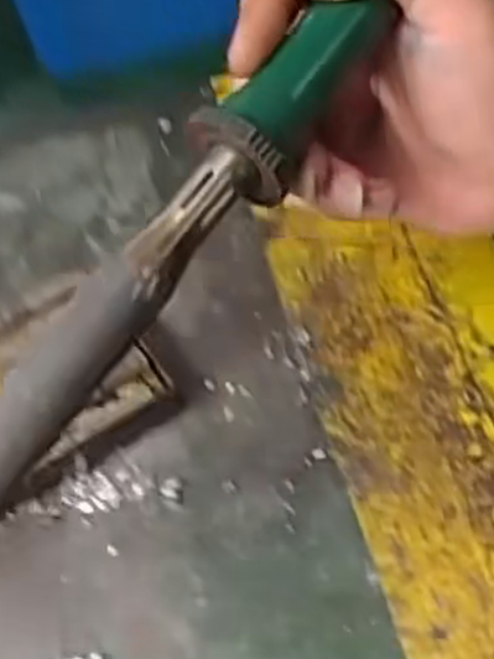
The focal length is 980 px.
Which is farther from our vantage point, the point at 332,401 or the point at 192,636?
the point at 332,401

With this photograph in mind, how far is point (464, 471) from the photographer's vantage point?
34.1 cm

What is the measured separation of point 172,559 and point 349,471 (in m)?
0.070

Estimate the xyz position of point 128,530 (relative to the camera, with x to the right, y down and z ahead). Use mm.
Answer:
(-42, 71, 346)

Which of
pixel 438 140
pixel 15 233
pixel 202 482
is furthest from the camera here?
pixel 15 233

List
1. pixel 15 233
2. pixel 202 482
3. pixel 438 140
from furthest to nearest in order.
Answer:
1. pixel 15 233
2. pixel 202 482
3. pixel 438 140

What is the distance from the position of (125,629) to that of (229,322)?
13.1 cm

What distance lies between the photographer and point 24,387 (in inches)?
10.16

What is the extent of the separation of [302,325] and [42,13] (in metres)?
1.334

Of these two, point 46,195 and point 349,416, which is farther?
point 46,195

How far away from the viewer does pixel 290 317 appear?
1.297ft

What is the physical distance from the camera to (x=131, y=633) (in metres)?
0.323

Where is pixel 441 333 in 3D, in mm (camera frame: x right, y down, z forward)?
(76, 2, 379)

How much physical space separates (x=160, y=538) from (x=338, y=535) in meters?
0.062

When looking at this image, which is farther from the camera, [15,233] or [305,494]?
[15,233]

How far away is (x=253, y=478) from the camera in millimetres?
352

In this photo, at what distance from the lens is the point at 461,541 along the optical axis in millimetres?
326

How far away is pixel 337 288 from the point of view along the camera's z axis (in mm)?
400

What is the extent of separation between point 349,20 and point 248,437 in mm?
150

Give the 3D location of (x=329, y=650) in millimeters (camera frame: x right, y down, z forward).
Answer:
(27, 104, 308)

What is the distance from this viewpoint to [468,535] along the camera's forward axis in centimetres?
32.7

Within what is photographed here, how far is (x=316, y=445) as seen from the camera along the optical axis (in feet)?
1.173

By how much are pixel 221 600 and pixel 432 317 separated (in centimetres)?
13.9
